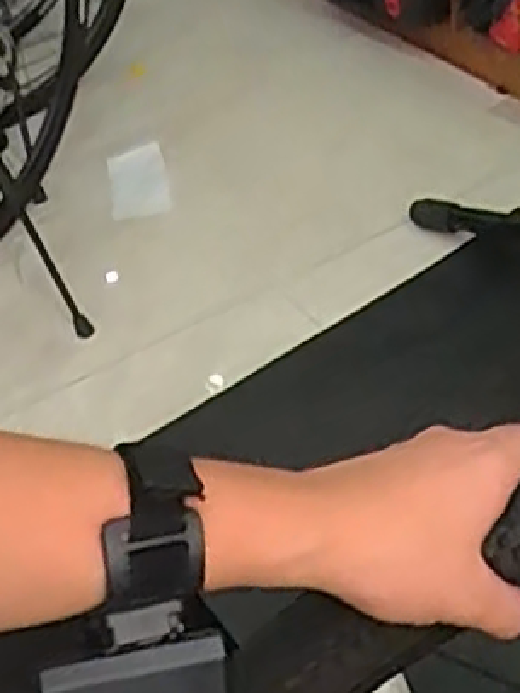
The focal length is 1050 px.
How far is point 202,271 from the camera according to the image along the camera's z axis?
167.6cm

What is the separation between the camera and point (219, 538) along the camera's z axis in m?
0.382

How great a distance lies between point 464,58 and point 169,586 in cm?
210.2

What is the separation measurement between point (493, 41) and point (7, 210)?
1.079 metres

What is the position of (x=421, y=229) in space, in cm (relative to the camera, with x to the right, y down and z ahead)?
(27.6, -20.1, 177.2)

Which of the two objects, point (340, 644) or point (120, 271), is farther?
point (120, 271)

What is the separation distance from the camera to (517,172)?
1.909 meters

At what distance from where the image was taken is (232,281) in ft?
5.405

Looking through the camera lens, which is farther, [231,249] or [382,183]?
[382,183]

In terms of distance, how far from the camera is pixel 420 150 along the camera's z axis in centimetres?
200.3

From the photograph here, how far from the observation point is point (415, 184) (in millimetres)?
1946

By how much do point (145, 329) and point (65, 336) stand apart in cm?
12.1

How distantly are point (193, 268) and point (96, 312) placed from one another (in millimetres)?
173

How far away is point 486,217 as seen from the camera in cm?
173.5

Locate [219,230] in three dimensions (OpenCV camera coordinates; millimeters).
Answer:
(-69, -197, 1771)

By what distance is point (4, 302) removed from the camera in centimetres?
159.2

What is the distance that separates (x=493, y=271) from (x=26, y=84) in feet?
3.512

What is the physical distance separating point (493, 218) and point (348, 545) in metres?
1.429

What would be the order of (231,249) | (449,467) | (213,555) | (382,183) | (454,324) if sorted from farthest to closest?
(382,183)
(231,249)
(454,324)
(449,467)
(213,555)

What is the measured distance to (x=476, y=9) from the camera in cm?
222.3

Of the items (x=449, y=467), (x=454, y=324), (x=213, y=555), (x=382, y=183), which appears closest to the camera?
(x=213, y=555)

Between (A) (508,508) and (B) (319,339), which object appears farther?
(B) (319,339)

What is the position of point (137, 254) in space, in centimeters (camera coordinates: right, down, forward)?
(-20.1, -15.2, 172.3)
